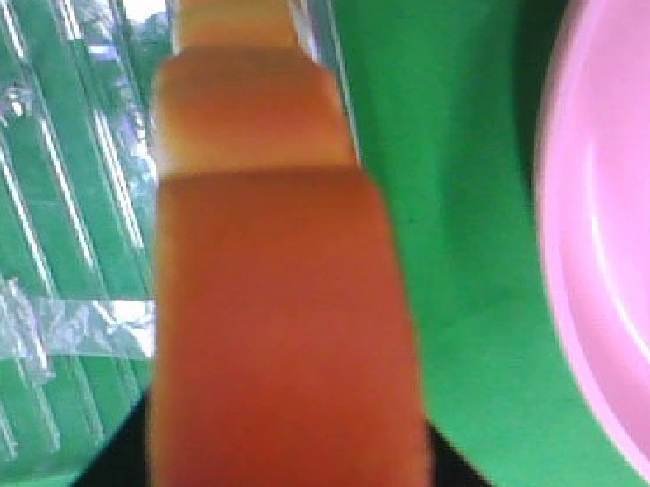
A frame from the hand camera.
1. Quick one: the surface at x=240, y=100 or the surface at x=544, y=324, which is farther out from the camera?
The surface at x=544, y=324
2. Depth-wise, the surface at x=202, y=461 or the surface at x=317, y=98: which comes first?
The surface at x=202, y=461
3. Work out how far the surface at x=515, y=77 is from the camera's viewpoint.
7.2 inches
4. What's the depth to the surface at x=49, y=198?
7.3 inches
5. Find the distance between the surface at x=76, y=70 and the camera.
6.9 inches
